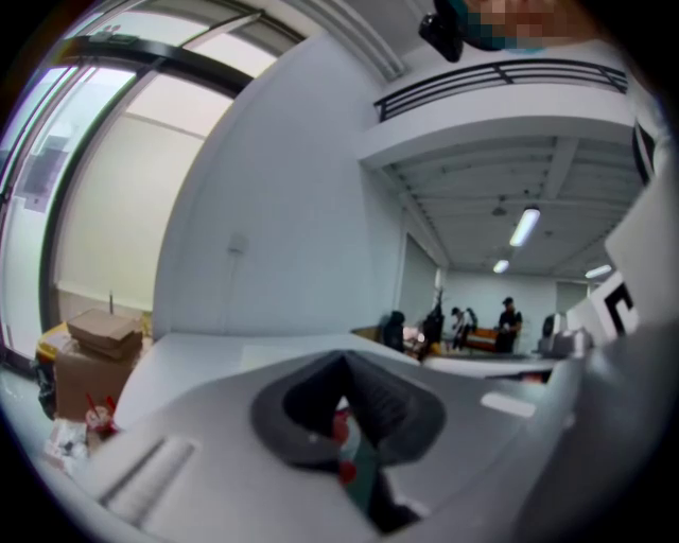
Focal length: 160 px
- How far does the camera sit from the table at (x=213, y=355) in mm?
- 487 mm
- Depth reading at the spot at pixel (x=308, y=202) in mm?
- 1034 mm
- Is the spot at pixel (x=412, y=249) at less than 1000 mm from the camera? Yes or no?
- no
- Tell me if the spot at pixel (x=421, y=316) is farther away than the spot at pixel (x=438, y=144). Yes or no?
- yes
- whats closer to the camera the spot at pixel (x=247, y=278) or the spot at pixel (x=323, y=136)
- the spot at pixel (x=247, y=278)
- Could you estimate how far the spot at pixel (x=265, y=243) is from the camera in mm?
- 861 mm
